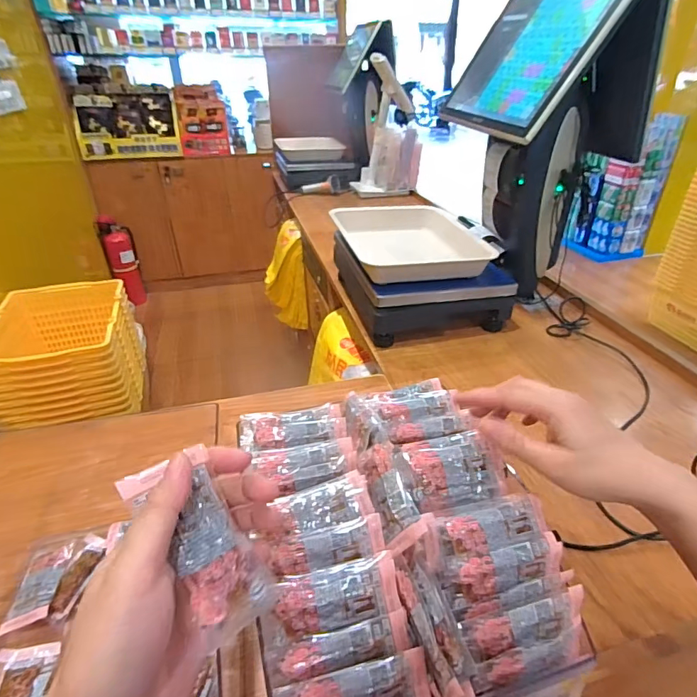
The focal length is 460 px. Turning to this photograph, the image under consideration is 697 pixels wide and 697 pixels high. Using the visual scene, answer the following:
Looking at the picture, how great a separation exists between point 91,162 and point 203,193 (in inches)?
20.15

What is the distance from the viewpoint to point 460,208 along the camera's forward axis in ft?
5.24

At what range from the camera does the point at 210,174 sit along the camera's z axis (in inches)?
98.11

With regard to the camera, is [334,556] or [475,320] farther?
[475,320]

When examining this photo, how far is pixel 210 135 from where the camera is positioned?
2.44m

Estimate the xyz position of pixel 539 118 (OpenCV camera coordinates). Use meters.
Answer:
(0.289, -0.345, 0.691)

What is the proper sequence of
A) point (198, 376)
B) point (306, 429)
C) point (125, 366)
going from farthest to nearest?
point (198, 376)
point (125, 366)
point (306, 429)

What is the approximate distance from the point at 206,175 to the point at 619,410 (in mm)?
2376

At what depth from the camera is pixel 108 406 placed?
1.25 m

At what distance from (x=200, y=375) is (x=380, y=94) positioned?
137.2 centimetres

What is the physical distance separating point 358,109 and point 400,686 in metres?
2.02

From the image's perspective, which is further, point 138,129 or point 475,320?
point 138,129

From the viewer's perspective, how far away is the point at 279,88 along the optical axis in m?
1.99

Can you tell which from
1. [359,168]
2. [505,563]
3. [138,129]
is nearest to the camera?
[505,563]

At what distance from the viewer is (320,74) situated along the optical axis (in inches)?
77.76

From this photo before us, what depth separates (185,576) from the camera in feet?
0.70

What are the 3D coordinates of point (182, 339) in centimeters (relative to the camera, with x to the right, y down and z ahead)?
(-80.6, -3.9, 226.8)

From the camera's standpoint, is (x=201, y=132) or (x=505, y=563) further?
(x=201, y=132)

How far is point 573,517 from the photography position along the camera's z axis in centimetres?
49.9

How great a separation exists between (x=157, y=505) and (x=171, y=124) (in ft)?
8.52

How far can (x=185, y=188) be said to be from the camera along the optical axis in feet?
8.05

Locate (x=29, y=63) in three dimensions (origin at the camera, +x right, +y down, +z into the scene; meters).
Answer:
(-1.337, -1.192, 2.035)

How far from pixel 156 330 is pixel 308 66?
1374 millimetres
